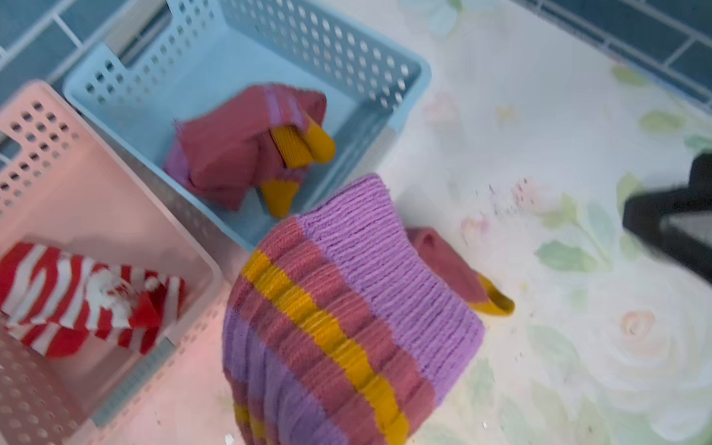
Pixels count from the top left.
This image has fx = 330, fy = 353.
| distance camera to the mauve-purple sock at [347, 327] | 87 millimetres |
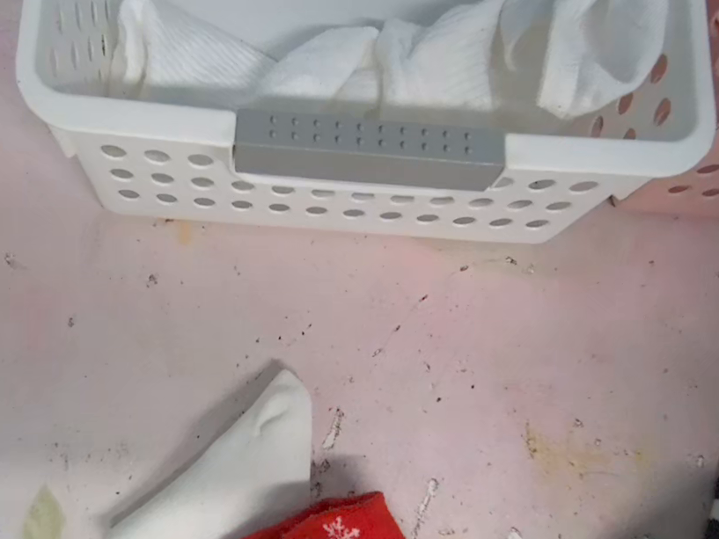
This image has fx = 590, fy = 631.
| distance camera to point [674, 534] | 251 millimetres |
